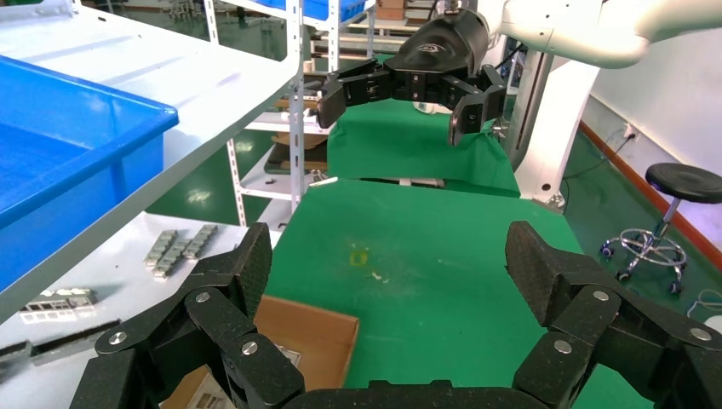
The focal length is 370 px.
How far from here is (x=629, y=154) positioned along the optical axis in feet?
9.38

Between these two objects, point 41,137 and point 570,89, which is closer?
point 41,137

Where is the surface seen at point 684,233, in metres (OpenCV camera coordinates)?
(2.002, 0.149, 2.280)

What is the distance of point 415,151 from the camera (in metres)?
1.39

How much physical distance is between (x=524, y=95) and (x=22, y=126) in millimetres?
1903

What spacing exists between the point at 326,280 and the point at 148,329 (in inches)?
21.62

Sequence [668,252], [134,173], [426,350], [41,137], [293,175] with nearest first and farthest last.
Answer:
[134,173], [41,137], [426,350], [293,175], [668,252]

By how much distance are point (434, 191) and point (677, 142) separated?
8.088 ft

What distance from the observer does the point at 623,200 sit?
2.59 metres

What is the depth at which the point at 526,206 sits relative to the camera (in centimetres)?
87.8

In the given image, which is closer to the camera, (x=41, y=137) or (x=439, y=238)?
(x=41, y=137)

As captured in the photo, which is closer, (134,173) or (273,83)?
(134,173)

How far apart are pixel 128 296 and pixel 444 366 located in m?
0.63

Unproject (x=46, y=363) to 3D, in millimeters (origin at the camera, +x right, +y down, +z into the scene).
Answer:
(-526, 258, 613)

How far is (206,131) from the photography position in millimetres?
467

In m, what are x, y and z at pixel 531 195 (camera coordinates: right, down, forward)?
(0.899, -0.072, 1.956)

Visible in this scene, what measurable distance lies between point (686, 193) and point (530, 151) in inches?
26.47

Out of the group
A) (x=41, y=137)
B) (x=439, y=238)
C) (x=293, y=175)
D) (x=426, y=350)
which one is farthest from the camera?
(x=293, y=175)

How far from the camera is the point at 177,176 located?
0.40 metres

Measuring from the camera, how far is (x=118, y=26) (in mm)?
739

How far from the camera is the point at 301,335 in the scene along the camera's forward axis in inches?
21.17

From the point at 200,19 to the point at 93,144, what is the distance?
512.1 cm

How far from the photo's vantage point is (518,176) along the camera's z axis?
1931mm
